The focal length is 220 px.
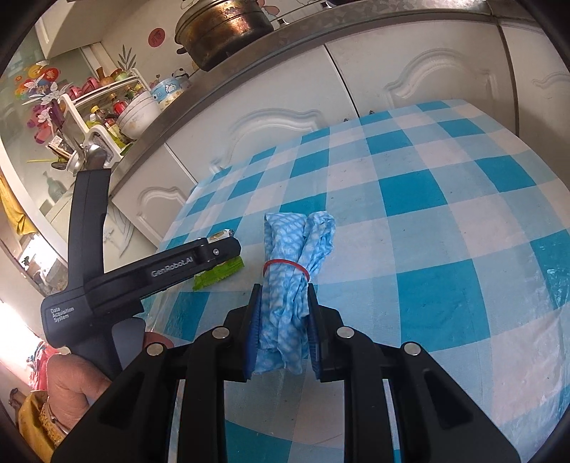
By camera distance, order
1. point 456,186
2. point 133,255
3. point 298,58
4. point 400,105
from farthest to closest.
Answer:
point 133,255 > point 400,105 > point 298,58 > point 456,186

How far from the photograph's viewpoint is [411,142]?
8.77 inches

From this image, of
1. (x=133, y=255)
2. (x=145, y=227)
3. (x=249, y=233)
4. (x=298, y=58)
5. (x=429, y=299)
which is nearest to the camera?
(x=429, y=299)

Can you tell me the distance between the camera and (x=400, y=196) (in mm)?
177

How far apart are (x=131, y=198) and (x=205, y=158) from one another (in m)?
0.354

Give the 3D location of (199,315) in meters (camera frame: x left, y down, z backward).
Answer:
(0.085, 0.077, -0.192)

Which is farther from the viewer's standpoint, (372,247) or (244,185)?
(244,185)

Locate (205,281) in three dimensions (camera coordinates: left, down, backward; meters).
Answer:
(0.080, 0.045, -0.203)

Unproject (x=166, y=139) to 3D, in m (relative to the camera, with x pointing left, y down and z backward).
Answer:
(0.288, -0.231, -0.432)

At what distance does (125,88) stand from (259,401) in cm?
99.2

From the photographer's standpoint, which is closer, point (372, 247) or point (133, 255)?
point (372, 247)

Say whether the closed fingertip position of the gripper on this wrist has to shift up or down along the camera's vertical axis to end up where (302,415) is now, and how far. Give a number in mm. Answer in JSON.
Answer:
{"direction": "down", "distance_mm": 68}

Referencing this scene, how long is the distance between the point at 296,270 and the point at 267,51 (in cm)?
35.9

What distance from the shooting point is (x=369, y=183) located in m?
0.208

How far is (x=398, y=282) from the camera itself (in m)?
0.127

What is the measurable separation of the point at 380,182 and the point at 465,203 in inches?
3.52

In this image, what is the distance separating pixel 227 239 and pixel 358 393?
0.516 feet

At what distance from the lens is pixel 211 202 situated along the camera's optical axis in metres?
0.375

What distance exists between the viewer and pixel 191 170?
1.629 feet

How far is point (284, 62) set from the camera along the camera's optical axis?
0.299 meters

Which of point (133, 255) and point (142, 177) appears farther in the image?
point (133, 255)

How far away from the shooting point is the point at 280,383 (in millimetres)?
117

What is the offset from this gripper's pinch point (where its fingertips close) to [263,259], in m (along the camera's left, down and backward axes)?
(0.023, -0.014, -0.076)

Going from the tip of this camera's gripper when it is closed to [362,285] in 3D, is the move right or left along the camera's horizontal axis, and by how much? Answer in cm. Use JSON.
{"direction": "right", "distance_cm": 5.0}

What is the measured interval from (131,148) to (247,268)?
49.2 centimetres

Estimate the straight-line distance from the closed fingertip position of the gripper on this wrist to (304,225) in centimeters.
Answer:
4.4

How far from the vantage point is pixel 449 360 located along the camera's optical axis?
0.258ft
